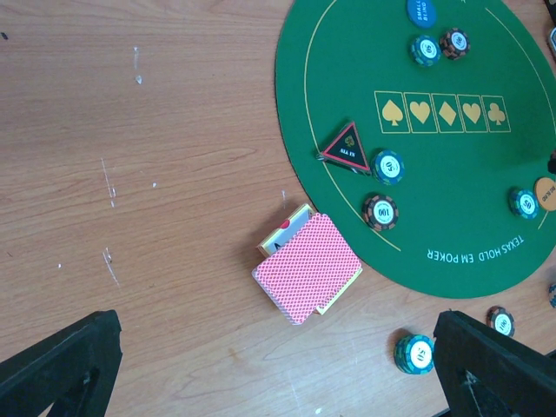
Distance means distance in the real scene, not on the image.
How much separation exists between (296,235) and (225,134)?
0.423 feet

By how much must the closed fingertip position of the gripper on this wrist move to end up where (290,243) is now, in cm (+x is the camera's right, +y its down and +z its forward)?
(1.4, -0.3, 22.1)

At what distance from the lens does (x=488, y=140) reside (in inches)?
18.39

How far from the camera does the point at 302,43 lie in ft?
1.306

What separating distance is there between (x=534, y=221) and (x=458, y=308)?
0.614 ft

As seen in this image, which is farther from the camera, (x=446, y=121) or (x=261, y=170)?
(x=446, y=121)

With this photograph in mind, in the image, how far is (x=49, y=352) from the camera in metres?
0.067

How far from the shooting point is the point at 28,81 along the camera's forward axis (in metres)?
0.301

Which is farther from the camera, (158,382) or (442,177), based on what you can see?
(442,177)

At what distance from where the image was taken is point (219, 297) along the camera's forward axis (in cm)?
32.1

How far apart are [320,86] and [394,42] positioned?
0.457ft

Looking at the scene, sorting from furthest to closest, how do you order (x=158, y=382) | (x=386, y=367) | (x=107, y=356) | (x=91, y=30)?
(x=386, y=367) → (x=91, y=30) → (x=158, y=382) → (x=107, y=356)

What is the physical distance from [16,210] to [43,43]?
0.158 meters

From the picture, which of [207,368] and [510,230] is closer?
[207,368]

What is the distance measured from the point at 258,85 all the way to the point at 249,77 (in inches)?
0.49

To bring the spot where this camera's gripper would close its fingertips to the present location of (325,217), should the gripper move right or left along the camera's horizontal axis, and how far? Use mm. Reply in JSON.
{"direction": "right", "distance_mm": 48}

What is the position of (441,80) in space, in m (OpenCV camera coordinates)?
(0.228, -0.177, 0.459)

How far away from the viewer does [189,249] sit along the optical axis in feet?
1.049

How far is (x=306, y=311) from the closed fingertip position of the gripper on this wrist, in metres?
0.227

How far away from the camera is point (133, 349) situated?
0.290 meters

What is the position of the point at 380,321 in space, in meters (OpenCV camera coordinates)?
(0.115, 0.121, 0.369)

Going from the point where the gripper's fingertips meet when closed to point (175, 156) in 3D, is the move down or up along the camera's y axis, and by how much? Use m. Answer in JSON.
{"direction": "up", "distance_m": 0.086}

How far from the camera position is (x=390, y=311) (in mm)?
375

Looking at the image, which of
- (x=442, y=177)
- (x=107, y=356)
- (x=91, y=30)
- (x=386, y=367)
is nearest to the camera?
(x=107, y=356)

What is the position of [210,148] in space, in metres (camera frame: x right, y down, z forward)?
(-0.065, -0.063, 0.344)

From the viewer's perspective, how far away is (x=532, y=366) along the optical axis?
6.1cm

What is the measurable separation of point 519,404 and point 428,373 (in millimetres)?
368
